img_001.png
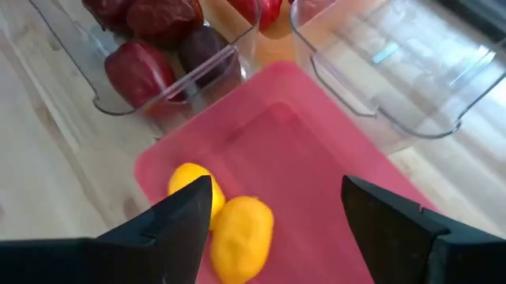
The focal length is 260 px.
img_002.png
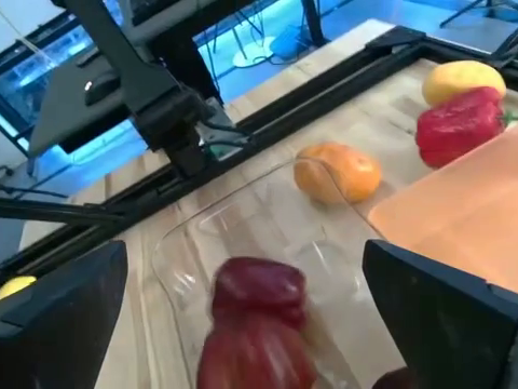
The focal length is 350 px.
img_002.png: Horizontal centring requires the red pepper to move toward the left.
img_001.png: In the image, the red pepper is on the left.
